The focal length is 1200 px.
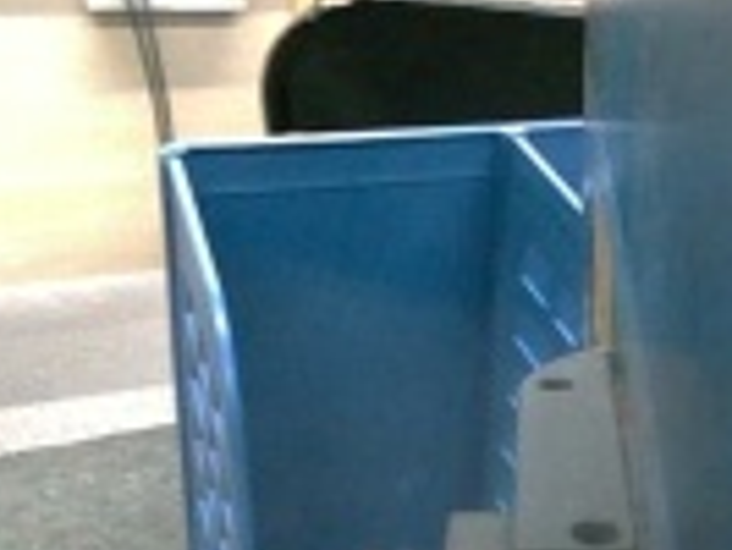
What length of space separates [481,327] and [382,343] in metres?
0.027

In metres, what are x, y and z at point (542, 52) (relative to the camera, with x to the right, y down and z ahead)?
(0.144, -0.178, 0.967)

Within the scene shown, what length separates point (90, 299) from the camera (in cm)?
188.4

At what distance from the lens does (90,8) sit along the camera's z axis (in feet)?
4.673

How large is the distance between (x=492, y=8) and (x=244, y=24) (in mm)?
578

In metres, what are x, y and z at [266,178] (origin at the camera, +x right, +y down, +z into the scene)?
(-0.022, -0.022, 0.294)

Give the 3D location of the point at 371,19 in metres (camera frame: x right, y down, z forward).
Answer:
(0.009, -0.202, 0.978)

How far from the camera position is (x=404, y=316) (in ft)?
1.045

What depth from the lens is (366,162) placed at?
0.974 ft

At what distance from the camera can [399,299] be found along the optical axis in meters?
0.316

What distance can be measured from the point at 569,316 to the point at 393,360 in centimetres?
6.6

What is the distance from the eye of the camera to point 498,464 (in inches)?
13.01

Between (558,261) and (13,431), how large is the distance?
1.541m

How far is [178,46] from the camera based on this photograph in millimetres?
1473

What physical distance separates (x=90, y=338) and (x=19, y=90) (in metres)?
0.507

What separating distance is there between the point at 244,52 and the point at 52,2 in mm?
219

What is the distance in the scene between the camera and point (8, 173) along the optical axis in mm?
1494

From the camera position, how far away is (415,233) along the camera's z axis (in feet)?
1.011
